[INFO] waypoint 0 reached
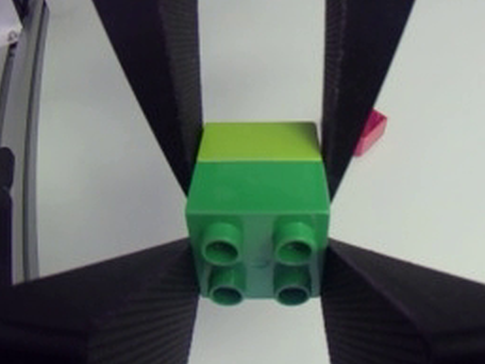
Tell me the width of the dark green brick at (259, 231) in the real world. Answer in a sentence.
A grasp on the dark green brick at (259, 231) requires a jaw opening of about 3.1 cm.
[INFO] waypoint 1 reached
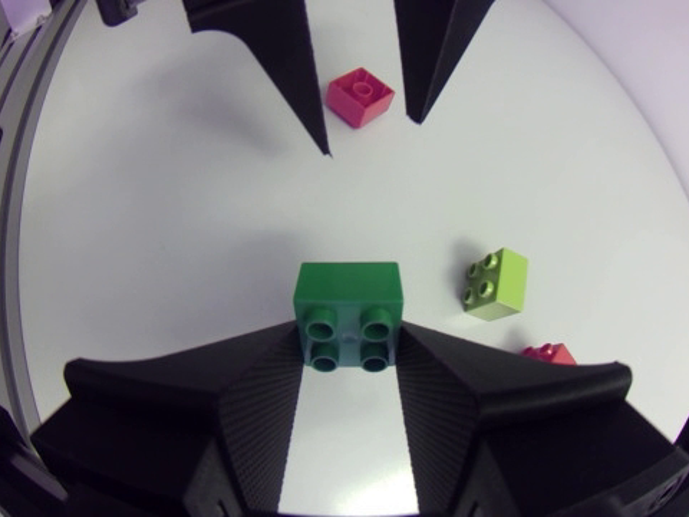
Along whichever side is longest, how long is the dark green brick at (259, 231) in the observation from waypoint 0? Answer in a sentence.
Lengthwise, the dark green brick at (259, 231) in the observation from waypoint 0 comes in at around 4.7 cm.
